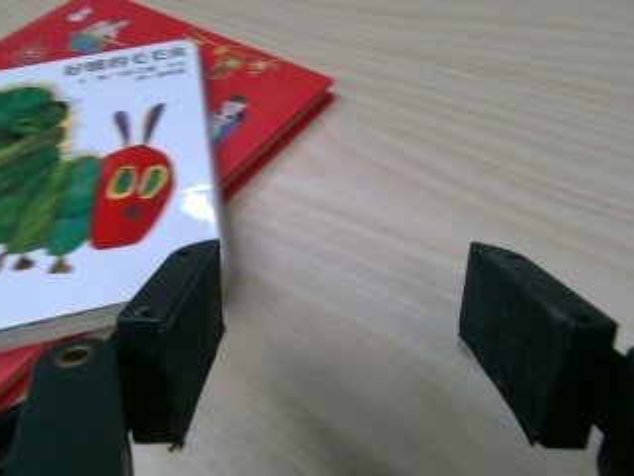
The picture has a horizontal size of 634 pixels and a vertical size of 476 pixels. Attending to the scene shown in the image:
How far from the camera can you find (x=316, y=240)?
0.490 ft

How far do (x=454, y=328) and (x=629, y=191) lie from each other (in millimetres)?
83

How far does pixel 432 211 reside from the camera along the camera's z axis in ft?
0.501

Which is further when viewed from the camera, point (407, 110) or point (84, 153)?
point (407, 110)

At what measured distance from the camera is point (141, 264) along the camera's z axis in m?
0.121

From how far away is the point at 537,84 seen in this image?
186mm

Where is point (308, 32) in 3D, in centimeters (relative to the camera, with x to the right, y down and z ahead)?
(-0.5, -10.6, 22.1)

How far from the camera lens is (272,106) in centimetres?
17.4

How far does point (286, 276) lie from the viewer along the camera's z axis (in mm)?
142

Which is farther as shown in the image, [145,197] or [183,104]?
[183,104]

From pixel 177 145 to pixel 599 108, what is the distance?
16.4 cm

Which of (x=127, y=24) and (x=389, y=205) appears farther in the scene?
(x=127, y=24)

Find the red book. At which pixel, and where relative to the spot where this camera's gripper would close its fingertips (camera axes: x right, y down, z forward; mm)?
[266,90], offset (-26, -70, 67)

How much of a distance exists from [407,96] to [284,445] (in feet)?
0.478

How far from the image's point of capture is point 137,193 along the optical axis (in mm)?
136

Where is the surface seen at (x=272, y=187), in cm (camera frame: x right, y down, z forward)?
(-1.7, -1.9, 16.4)

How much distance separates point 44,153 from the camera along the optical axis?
14.9 centimetres

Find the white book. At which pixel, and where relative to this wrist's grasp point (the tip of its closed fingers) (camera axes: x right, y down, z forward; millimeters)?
(30,199), offset (-98, -21, 24)

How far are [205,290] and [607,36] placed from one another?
218 mm
